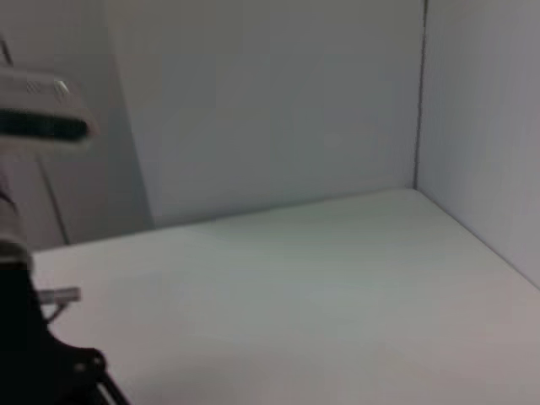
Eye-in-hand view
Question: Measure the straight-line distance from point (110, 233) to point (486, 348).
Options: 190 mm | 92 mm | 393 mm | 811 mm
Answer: 811 mm

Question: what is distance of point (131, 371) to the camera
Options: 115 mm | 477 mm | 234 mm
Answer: 477 mm

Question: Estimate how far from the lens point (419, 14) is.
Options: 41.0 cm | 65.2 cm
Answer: 65.2 cm

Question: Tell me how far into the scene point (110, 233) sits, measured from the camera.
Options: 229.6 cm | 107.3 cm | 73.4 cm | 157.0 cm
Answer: 107.3 cm

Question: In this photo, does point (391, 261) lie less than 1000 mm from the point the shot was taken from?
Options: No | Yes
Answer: Yes

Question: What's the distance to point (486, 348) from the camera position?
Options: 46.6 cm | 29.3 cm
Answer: 46.6 cm

